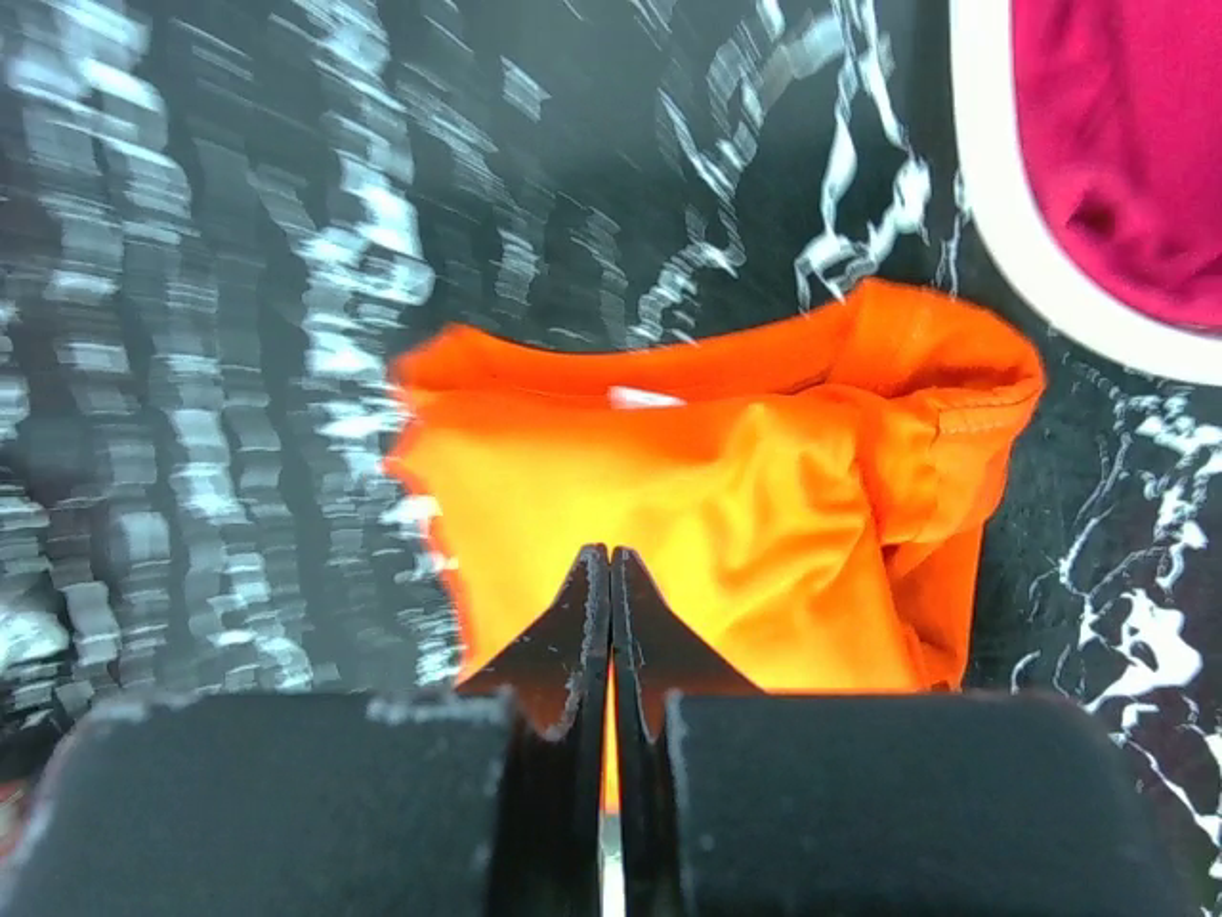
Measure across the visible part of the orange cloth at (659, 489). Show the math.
Actual span ≈ 20.3 cm
Edges: (432, 493), (1003, 483)
Span in the image = √((1003 - 432)² + (493 - 483)²) = 571 px
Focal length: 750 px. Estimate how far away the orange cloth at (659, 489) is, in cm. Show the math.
Depth = focal length × actual span / span in the image = 750 × 20.3 / 571 = 26.7 cm
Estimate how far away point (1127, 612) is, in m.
0.281
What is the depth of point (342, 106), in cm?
33.3
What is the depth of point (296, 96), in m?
0.339
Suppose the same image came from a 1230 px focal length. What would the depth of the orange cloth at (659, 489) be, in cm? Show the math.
Depth = focal length × actual span / span in the image = 1230 × 20.3 / 571 = 43.7 cm
